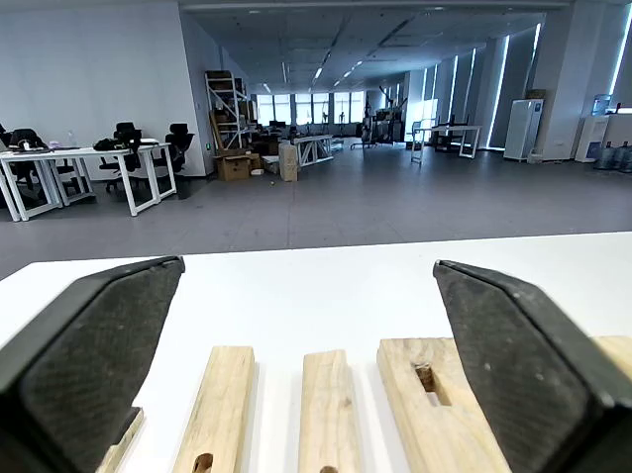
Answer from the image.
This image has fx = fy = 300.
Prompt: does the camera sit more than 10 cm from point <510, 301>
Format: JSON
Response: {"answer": false}

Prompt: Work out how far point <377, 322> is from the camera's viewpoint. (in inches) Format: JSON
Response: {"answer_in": 12.3}

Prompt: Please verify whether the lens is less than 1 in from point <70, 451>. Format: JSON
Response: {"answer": false}

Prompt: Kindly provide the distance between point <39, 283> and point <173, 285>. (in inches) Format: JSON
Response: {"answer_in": 18.4}

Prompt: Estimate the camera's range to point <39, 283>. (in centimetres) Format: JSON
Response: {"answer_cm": 40.9}

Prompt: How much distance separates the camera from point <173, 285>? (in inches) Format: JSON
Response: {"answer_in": 3.6}

